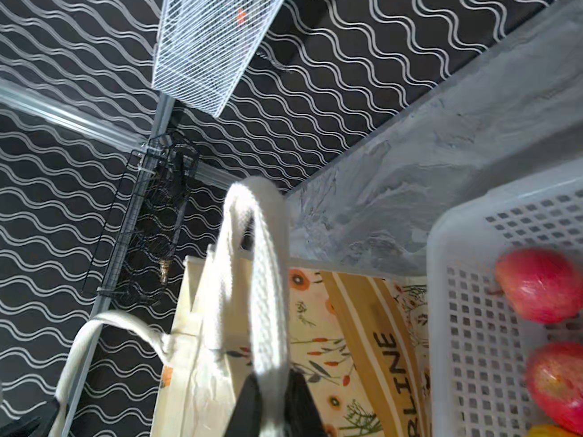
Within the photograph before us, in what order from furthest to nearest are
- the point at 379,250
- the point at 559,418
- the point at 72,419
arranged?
the point at 72,419 > the point at 379,250 > the point at 559,418

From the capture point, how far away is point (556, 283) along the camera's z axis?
254mm

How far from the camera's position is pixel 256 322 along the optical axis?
0.303ft

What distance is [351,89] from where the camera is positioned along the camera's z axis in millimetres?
580

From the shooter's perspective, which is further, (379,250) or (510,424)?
(379,250)

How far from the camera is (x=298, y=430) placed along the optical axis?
71 mm

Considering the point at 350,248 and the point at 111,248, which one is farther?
the point at 111,248

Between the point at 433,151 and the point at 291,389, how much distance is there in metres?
0.47

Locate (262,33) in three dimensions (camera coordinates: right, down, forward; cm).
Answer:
(-3.4, -19.8, 34.2)

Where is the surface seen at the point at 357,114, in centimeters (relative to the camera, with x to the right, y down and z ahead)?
(13.4, -20.2, 63.0)

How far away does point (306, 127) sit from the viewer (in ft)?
2.26

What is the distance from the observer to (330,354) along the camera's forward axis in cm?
26.4

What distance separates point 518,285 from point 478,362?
0.245 ft

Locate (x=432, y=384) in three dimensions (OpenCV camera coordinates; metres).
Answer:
(0.121, 0.134, 0.265)

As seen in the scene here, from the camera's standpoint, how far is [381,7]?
0.45 m

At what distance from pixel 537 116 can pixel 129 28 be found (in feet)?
2.07

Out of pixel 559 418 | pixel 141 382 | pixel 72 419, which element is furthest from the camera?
pixel 141 382

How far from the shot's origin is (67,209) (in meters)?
0.66

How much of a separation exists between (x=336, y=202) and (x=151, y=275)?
0.48 metres

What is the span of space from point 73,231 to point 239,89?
0.48 metres

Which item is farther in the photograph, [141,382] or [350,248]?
[141,382]

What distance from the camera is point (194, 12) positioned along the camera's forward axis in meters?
0.35

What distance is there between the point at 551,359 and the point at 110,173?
2.806 ft
